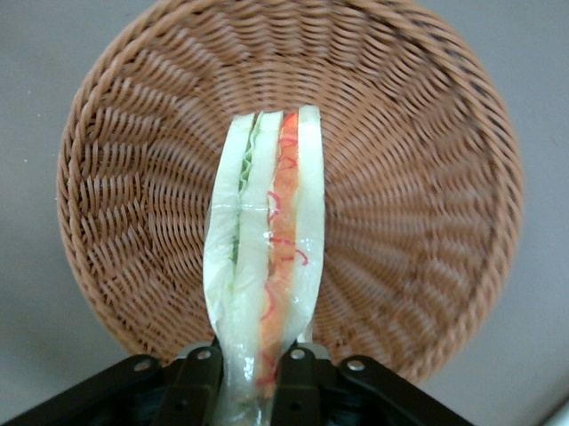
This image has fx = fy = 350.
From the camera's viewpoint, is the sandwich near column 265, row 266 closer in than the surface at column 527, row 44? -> Yep.
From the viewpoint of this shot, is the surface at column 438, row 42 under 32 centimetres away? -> Yep.
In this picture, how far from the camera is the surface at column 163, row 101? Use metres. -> 0.238 metres.
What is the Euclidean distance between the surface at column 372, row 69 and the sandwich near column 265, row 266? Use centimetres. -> 15.9 centimetres.
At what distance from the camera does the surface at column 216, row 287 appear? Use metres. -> 0.135 metres.
